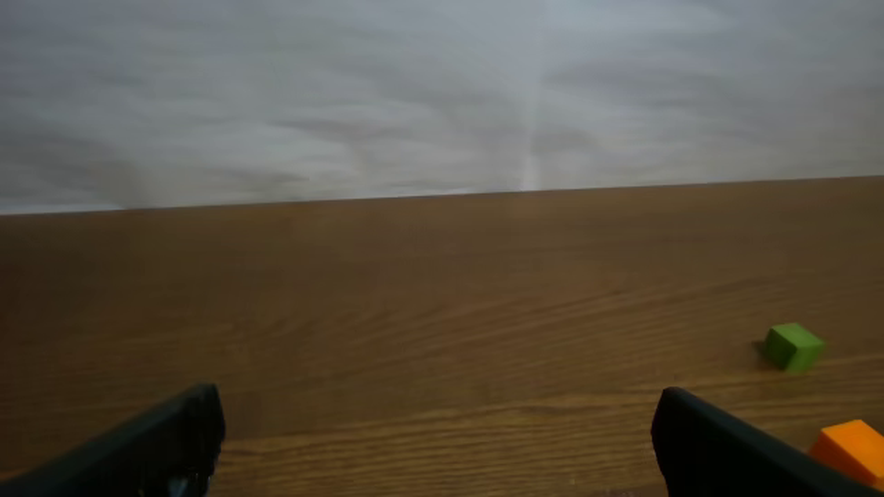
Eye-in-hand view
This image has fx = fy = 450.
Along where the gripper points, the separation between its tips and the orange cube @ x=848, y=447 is 3.1 in.
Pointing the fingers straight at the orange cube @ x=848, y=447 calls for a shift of 7.5 in to the right and 3.9 in down.
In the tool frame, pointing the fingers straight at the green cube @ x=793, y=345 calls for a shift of 10.9 in to the right and 5.8 in down.
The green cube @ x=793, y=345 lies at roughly 13.8 in from the camera.
